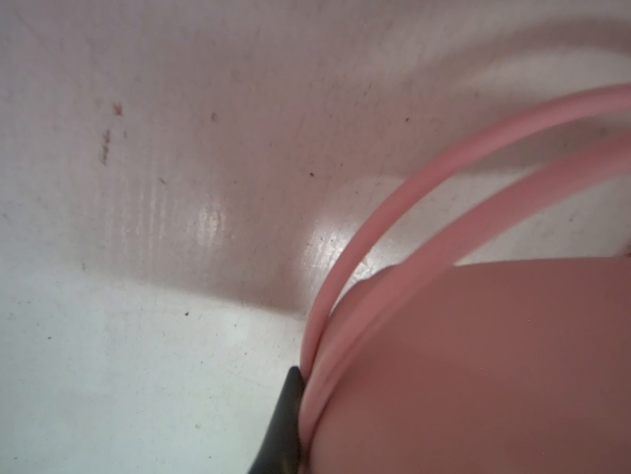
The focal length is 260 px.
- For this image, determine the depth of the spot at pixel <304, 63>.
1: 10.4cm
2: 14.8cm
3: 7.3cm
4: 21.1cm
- 3: 7.3cm
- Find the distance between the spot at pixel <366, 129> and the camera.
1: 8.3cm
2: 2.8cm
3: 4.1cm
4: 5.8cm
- 1: 8.3cm
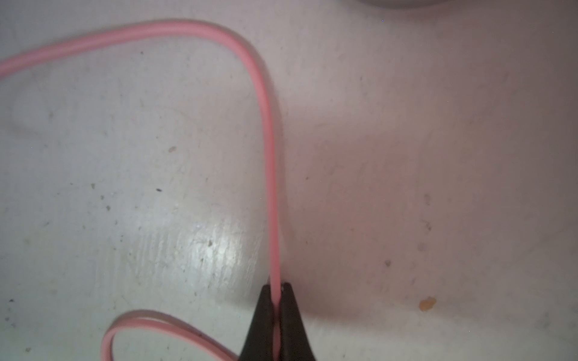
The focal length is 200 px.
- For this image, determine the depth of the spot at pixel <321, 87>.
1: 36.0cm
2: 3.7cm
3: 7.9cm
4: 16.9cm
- 3: 7.9cm
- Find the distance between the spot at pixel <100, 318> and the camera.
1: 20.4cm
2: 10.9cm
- 2: 10.9cm
